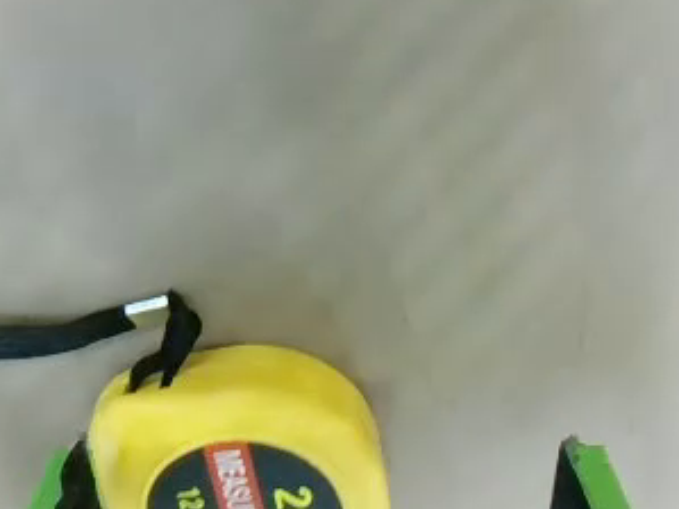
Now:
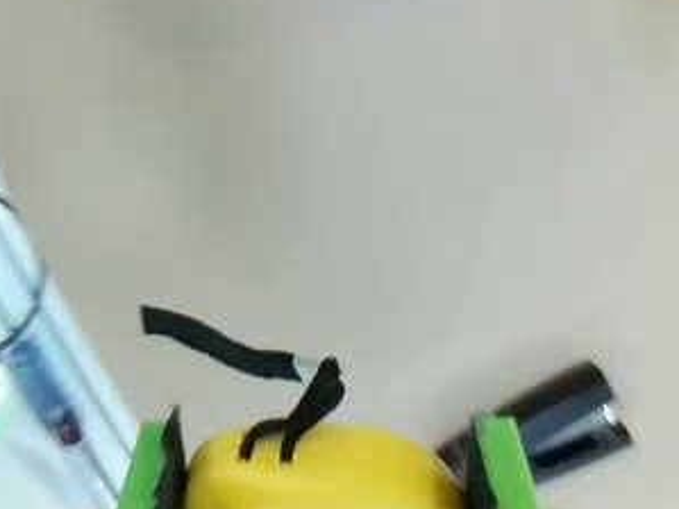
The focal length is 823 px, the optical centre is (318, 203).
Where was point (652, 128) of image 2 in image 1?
out of view
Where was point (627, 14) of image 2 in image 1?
out of view
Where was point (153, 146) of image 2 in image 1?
out of view
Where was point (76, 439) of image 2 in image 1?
out of view
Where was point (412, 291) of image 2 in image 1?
out of view
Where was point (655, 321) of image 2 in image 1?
out of view
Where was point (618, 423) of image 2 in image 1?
out of view
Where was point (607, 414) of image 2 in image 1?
out of view
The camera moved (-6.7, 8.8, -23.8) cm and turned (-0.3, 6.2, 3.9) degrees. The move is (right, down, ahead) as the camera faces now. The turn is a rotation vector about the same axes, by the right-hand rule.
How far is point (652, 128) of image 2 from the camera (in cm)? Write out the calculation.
In image 1: out of view, so can't triangulate
Depth by eye: about 42.8 cm
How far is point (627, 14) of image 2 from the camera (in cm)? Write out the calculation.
In image 1: out of view, so can't triangulate
Depth by eye: about 40.2 cm
